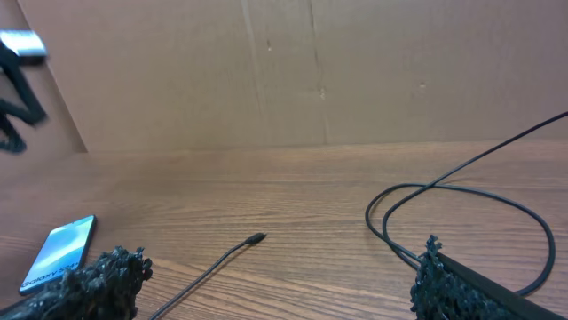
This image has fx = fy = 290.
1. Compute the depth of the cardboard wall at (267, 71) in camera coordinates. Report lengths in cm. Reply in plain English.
Along the camera's viewing axis, the cardboard wall at (267, 71) is 63.1 cm out.
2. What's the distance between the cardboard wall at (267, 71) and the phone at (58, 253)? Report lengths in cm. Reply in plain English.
The vector from the cardboard wall at (267, 71) to the phone at (58, 253) has a length of 49.9 cm.
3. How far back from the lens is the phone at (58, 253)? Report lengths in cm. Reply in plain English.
The depth of the phone at (58, 253) is 44.0 cm.
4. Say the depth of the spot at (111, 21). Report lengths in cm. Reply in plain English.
From where the picture was taken, the spot at (111, 21) is about 71.6 cm away.
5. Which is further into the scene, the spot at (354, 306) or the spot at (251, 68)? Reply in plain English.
Of the pair the spot at (354, 306) and the spot at (251, 68), the one farther out is the spot at (251, 68).
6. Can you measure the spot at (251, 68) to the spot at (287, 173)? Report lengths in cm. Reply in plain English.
The real-world distance between the spot at (251, 68) and the spot at (287, 173) is approximately 25.5 cm.
